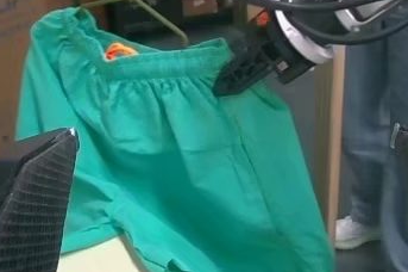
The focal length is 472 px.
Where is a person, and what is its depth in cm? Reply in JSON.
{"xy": [402, 108], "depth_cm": 103.4}
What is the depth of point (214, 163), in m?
0.436
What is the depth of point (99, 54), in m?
0.459
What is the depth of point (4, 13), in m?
1.074
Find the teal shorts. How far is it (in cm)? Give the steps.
Location: (189, 157)
Opposite edges: (22, 82), (327, 241)
Span in pixels = √((327 − 22)² + (241 − 82)²) = 344 px
Physical span ≈ 33.4 cm
Distance from the camera = focal length × physical span ÷ span in pixels = 472 × 33.4 ÷ 344 = 45.8 cm
